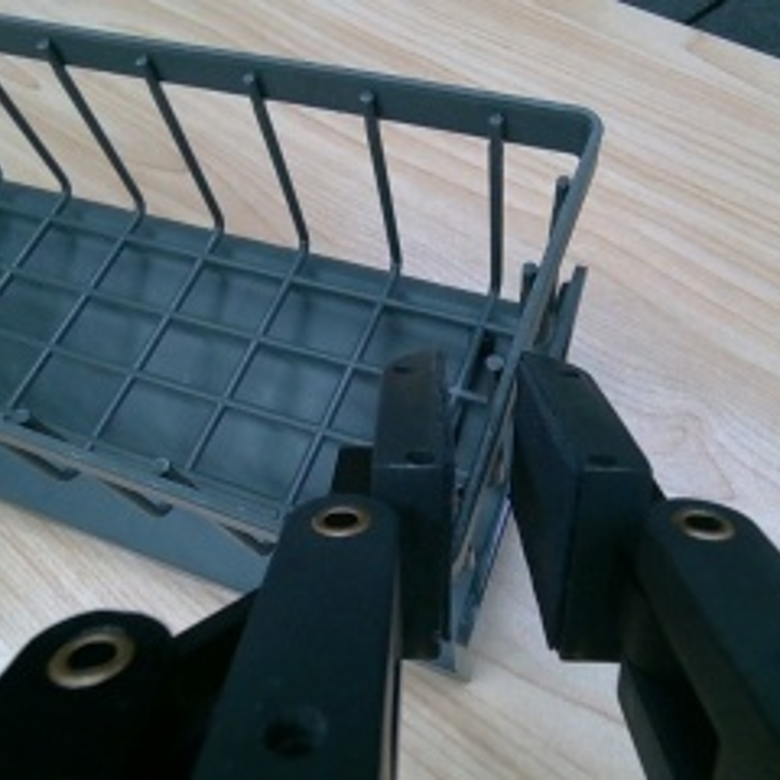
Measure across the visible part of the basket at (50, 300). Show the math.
Physical size ~ 13.6 cm
Edges: (92, 529), (175, 46)
Size in pixels = sqrt((175 - 92)**2 + (529 - 46)**2) = 490 px
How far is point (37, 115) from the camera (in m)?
0.303
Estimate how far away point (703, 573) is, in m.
0.066
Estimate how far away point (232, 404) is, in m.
0.204
